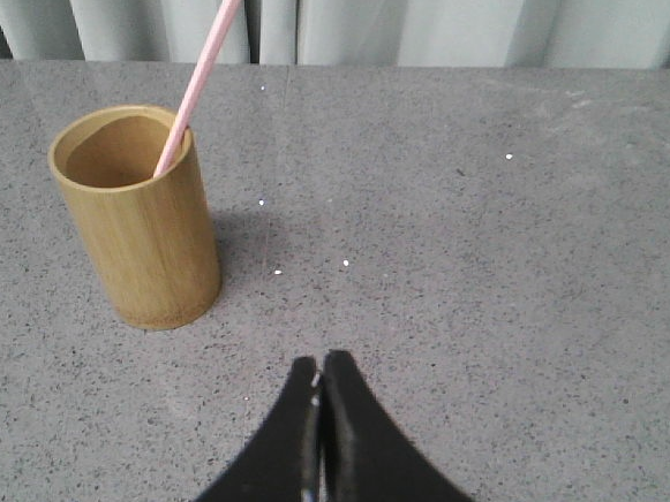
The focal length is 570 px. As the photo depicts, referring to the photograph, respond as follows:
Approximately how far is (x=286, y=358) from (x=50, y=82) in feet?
1.422

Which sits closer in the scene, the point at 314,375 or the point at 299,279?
the point at 314,375

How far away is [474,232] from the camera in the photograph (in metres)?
0.463

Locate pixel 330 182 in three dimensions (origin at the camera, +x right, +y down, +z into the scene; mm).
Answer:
(-4, -61, 501)

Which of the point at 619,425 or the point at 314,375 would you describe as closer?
the point at 314,375

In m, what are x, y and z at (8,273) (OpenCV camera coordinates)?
(-0.243, 0.017, 0.419)

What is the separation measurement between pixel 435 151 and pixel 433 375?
0.243 m

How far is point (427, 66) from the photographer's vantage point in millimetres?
681

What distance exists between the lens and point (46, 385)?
35.8cm

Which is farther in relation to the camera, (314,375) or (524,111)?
(524,111)

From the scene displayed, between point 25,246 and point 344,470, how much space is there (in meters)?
0.436

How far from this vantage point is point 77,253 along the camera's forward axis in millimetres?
435

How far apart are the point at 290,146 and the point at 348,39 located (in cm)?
18.2

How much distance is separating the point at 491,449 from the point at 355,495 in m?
0.297

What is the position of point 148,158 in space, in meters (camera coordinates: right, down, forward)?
(-0.121, -0.060, 0.365)

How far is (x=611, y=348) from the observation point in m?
0.390

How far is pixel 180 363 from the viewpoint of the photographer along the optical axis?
14.59 inches

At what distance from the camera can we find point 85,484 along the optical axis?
31.7cm

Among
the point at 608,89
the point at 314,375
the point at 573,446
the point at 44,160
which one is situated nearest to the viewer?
the point at 314,375

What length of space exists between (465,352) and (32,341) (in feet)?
0.951

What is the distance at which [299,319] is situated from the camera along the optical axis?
1.306ft

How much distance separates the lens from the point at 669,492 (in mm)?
325

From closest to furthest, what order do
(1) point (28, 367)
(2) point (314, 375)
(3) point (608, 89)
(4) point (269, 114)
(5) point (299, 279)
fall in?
(2) point (314, 375) → (1) point (28, 367) → (5) point (299, 279) → (4) point (269, 114) → (3) point (608, 89)
